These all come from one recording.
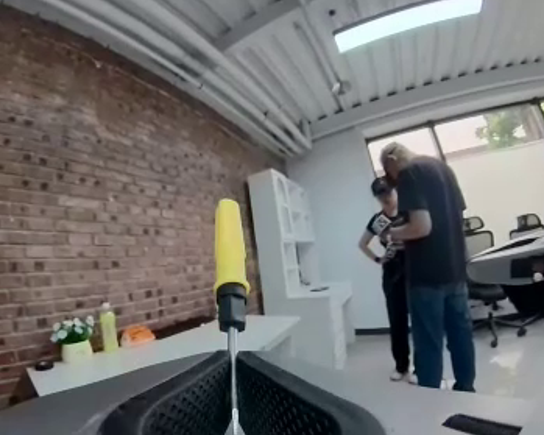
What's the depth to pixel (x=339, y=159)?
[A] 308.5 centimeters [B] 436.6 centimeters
A
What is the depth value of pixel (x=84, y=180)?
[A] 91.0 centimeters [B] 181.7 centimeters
A
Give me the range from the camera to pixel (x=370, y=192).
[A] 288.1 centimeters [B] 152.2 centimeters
A
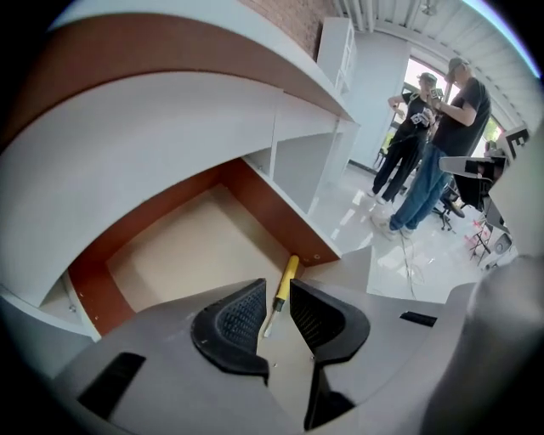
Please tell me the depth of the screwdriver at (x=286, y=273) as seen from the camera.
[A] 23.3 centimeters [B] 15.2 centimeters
A
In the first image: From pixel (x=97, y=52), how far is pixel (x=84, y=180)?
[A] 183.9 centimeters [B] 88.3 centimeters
B
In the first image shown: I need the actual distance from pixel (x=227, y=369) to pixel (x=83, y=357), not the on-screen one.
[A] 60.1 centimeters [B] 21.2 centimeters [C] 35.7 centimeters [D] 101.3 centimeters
D
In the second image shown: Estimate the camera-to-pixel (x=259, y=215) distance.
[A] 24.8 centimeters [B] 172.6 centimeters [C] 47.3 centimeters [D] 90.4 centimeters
A
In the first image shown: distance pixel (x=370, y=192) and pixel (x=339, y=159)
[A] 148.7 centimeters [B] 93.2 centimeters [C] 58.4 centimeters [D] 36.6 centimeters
C
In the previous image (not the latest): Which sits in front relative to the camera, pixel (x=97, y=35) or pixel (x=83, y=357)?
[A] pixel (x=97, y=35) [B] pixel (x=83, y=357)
B
